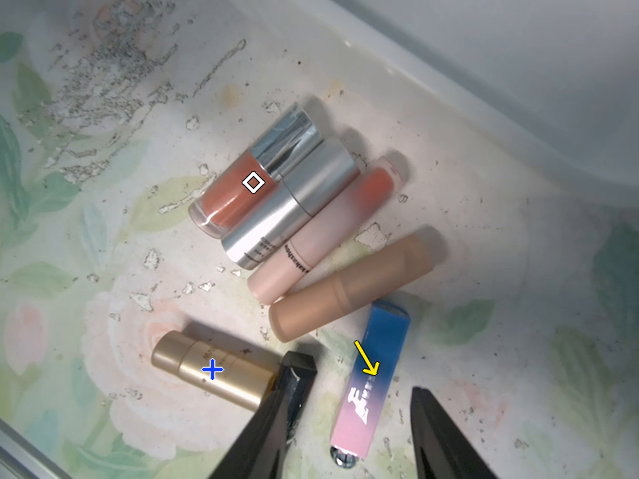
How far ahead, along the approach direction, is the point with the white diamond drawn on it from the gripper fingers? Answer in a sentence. The point with the white diamond drawn on it lies ahead of the gripper tips, along the gripper axis, by 6.8cm.
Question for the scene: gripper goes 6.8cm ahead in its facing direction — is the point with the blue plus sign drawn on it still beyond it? nope
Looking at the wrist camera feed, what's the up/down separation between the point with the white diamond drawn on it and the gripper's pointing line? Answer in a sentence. For the arm to point straight at the point with the white diamond drawn on it, its up/down shift in the gripper's own frame is 5.6cm up.
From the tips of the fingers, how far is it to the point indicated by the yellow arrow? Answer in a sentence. The gap between the jaw tips and the point indicated by the yellow arrow is about 3.8cm.
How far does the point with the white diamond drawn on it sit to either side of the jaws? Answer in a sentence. Centering the tool tip on the point with the white diamond drawn on it calls for a sideways translation of 4.4cm left.
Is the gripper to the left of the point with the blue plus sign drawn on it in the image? nope
